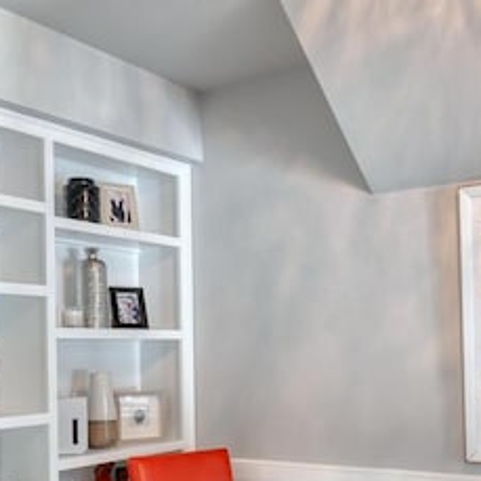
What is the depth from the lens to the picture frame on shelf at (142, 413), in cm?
352.5
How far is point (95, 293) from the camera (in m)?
3.264
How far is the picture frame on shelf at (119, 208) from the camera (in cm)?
339.3
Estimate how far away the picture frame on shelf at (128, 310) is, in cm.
345.3
